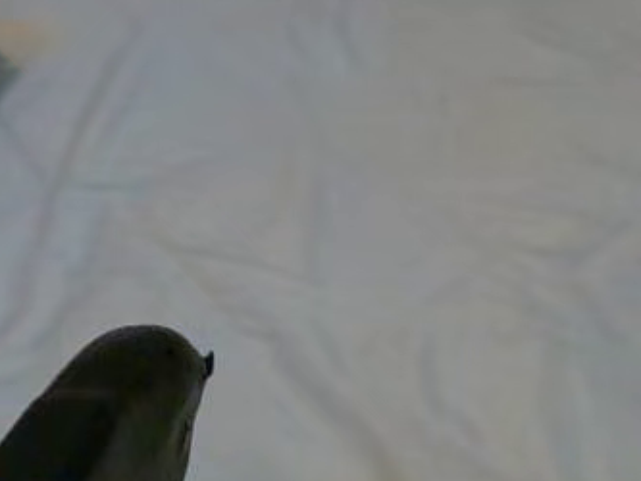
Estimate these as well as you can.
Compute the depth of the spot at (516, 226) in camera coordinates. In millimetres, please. 334
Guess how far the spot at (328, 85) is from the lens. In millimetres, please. 402
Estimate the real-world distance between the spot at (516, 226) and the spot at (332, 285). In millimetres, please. 91
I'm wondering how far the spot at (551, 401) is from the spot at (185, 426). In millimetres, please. 196
